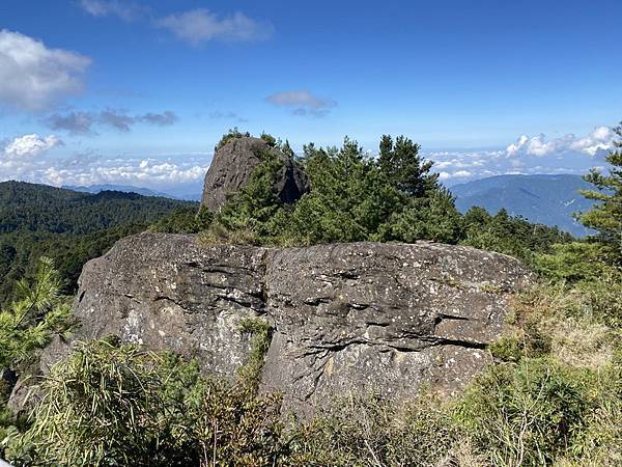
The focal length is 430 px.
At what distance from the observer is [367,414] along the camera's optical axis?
7230 mm

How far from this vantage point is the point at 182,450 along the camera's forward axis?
547 cm

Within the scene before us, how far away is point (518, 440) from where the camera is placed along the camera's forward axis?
248 inches

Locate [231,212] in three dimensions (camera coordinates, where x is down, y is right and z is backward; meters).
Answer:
(-1.21, -4.51, -24.25)

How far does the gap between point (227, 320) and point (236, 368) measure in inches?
72.0

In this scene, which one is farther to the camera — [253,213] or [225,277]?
[253,213]

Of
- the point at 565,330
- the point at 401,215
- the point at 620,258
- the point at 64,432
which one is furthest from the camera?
the point at 620,258

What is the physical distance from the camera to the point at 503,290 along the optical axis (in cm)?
1191

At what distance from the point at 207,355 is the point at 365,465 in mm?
10934

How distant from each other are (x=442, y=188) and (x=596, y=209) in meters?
11.3

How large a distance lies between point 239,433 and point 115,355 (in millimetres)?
1906

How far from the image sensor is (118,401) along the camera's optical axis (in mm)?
4496

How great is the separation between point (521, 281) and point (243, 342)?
9638mm

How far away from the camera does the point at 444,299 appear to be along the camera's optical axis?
12.2 m

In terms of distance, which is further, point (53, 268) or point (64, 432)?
point (53, 268)

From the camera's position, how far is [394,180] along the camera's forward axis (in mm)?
33062

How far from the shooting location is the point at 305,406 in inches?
527

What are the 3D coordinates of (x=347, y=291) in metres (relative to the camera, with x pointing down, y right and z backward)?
(1.78, 1.14, -13.21)

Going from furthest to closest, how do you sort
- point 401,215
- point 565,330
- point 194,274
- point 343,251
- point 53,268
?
point 401,215
point 194,274
point 343,251
point 565,330
point 53,268

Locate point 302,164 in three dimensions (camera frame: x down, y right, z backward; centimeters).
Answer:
(-829, -106, -5131)

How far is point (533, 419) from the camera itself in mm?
6363

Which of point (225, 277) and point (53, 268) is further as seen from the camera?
point (225, 277)

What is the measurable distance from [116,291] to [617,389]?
17.4 metres
